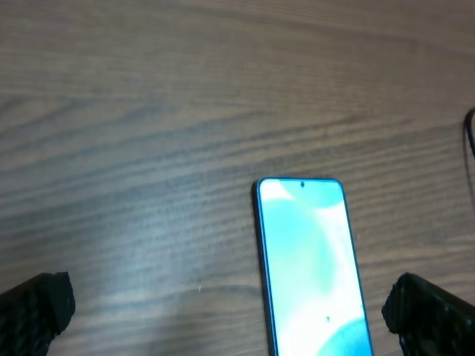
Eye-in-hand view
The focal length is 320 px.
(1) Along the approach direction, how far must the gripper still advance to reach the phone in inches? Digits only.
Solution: 3.5
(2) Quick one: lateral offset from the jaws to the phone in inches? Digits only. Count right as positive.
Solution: +2.5
